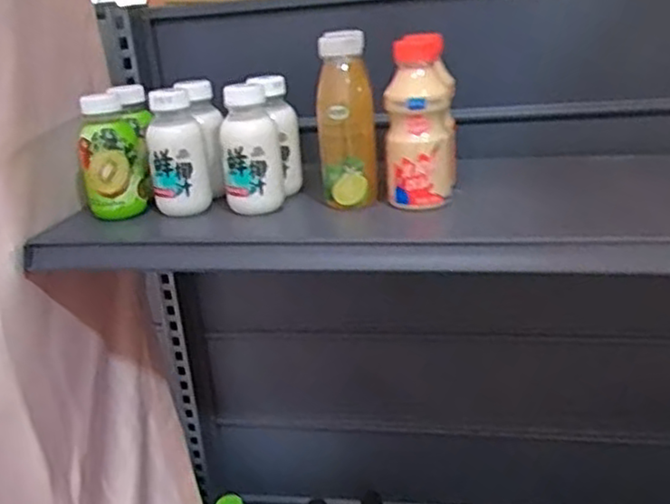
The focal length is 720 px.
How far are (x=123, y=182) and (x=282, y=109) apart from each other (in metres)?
0.184

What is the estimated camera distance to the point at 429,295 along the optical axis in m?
1.054

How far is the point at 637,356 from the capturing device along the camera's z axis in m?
1.054

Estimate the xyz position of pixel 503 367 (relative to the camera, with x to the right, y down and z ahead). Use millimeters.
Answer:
(251, 171, 1066)

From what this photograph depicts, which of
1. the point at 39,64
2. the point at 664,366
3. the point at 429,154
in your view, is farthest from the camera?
the point at 664,366

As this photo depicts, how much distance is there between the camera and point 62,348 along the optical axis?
77.8cm

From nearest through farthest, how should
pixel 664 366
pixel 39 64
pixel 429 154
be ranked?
pixel 429 154 < pixel 39 64 < pixel 664 366

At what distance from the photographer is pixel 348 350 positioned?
108.9 cm

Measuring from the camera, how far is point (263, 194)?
717 millimetres

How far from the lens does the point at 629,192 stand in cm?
88.1

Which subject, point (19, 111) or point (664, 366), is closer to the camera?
point (19, 111)

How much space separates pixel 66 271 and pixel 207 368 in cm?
37.9

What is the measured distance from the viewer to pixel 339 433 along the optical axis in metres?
1.119

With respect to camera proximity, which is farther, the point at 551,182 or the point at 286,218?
the point at 551,182

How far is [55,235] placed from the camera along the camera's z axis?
74.7cm

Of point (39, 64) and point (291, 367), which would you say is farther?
point (291, 367)

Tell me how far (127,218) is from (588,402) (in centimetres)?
72.2

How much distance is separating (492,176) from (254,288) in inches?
15.33

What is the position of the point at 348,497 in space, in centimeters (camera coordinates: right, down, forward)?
(2.1, 38.5, 112.8)

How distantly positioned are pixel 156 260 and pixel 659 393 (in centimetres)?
77.9

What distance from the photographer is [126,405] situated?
0.905 meters

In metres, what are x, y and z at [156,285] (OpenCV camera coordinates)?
(-0.251, 0.048, 1.008)

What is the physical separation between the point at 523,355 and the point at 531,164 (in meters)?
0.335
